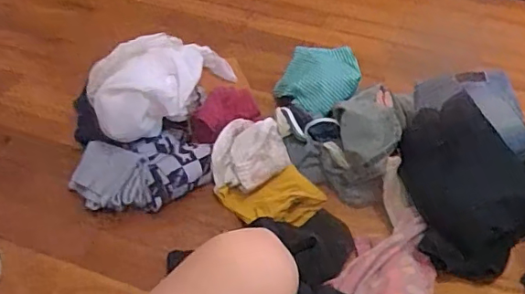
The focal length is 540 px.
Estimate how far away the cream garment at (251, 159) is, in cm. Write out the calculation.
Endpoints: (211, 163), (291, 163)
Real size: about 17.0 cm
Size in the image = 291 - 211 = 80 px
Depth = focal length * real size / size in the image = 540 * 17.0 / 80 = 114.8 cm
